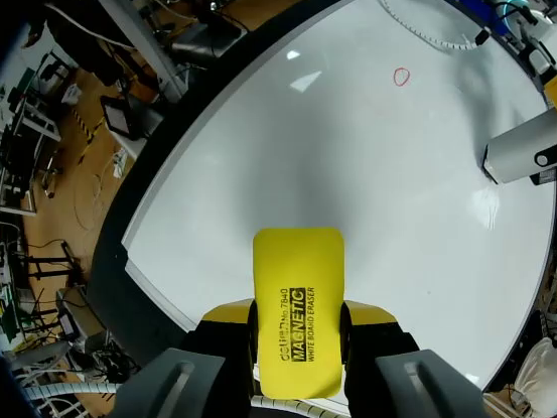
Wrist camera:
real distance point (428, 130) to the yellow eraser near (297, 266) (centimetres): 21
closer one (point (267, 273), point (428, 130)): point (267, 273)
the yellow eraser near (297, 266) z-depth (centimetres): 10
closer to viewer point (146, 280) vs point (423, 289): point (423, 289)
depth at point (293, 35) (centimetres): 22
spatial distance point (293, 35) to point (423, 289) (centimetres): 34
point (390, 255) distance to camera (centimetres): 17
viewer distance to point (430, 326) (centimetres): 16
